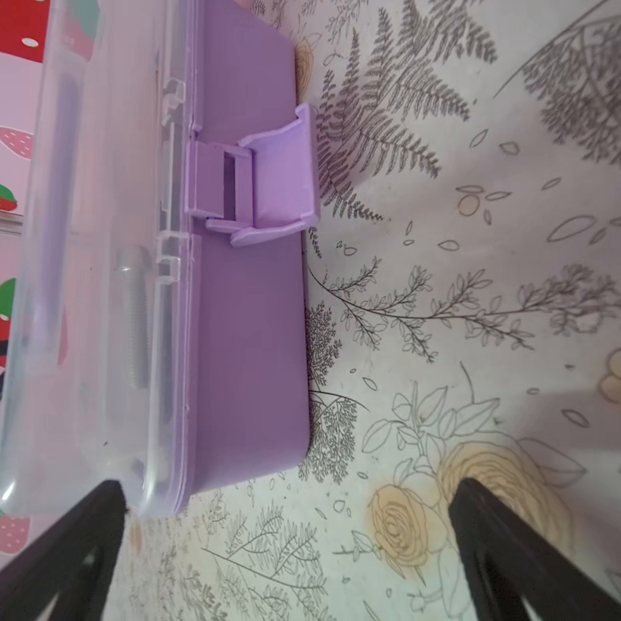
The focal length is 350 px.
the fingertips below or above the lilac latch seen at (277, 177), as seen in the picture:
below
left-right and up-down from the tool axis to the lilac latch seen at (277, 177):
left: 0.1 inches and up: 2.5 inches
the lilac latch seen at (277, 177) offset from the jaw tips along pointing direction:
4.1 inches
